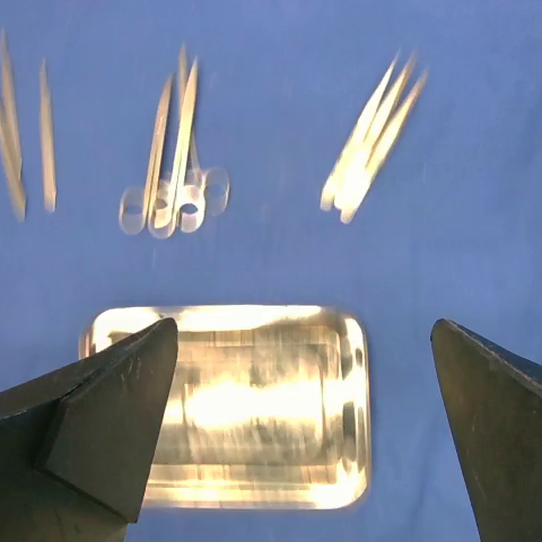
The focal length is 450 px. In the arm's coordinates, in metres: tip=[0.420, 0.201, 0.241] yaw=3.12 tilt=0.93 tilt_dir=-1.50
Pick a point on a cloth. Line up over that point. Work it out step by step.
Cloth: at (498, 223)
Where the gripper would land: (338, 311)
Gap right in the picture ≈ 0.128 m
Gap up in the picture ≈ 0.073 m
Picture right, in the arm's axes = (cos(yaw), sin(yaw)) = (cos(3.12), sin(3.12)) = (-1.000, 0.022)
Picture up, in the arm's axes = (-sin(yaw), cos(yaw)) = (-0.022, -1.000)
Move = gap right × picture right + gap up × picture up = 0.128 × (-1.000, 0.022) + 0.073 × (-0.022, -1.000) = (-0.130, -0.070) m
Goal = tip + move = (0.420, 0.201) + (-0.130, -0.070) = (0.290, 0.131) m
Distance to move = √((-0.130)² + (-0.070)²) = 0.148 m
Lined up already (within 0.02 m)? 0.148 ≥ 0.02, so no
